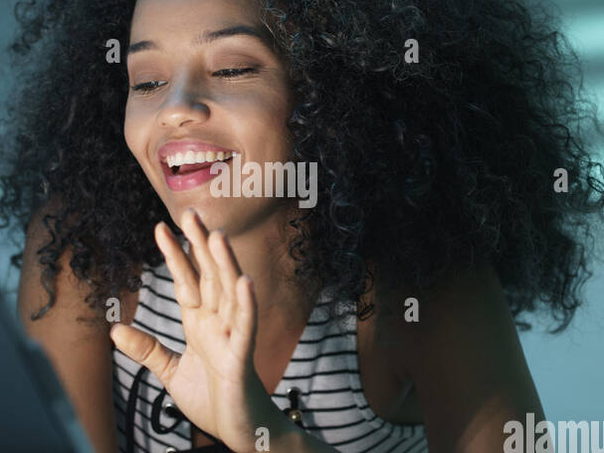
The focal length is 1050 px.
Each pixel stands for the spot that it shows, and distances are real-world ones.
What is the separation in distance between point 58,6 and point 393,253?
0.58m

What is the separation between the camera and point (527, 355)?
6.25 ft

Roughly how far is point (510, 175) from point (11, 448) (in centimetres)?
75

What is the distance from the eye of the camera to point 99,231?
124 cm

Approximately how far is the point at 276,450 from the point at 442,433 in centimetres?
24

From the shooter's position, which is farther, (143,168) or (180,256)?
(143,168)

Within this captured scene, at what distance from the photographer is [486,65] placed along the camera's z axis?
1.22 m

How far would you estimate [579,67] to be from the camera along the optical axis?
4.67ft

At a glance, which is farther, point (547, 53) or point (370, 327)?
point (547, 53)

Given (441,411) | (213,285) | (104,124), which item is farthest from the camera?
(104,124)

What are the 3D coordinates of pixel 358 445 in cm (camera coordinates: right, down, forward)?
(6, 24, 114)

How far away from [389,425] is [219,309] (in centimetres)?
42

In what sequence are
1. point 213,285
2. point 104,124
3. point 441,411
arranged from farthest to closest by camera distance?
1. point 104,124
2. point 441,411
3. point 213,285

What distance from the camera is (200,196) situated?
1040 mm

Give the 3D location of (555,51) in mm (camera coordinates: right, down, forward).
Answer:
(328, -227, 1373)

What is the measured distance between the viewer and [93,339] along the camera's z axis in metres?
1.16

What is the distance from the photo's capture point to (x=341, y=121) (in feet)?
3.60

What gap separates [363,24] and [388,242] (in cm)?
23

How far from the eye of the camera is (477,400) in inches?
40.9

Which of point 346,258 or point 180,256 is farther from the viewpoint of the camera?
point 346,258

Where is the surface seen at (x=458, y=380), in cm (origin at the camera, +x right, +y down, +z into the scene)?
(16, 15, 106)

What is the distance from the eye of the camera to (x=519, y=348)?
110 centimetres

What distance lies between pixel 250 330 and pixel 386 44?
17.0 inches
